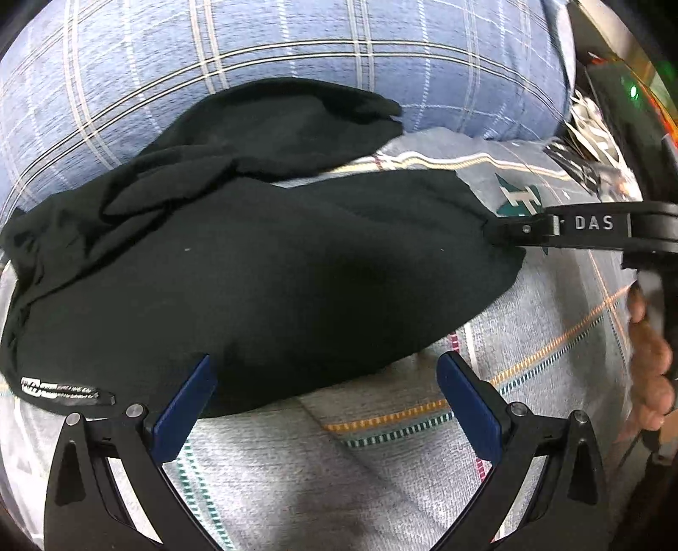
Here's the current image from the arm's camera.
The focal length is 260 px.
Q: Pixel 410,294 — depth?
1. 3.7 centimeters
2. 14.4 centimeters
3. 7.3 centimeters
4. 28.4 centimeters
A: 2. 14.4 centimeters
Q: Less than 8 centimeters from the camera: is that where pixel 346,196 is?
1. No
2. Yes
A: 1. No
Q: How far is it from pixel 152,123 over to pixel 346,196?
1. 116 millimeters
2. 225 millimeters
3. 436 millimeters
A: 2. 225 millimeters
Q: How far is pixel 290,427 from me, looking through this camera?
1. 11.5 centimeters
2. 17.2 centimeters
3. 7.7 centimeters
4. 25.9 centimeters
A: 1. 11.5 centimeters
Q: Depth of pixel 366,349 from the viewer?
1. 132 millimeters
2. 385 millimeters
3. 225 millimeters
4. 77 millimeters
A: 1. 132 millimeters
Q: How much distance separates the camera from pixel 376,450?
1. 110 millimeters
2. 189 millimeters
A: 1. 110 millimeters
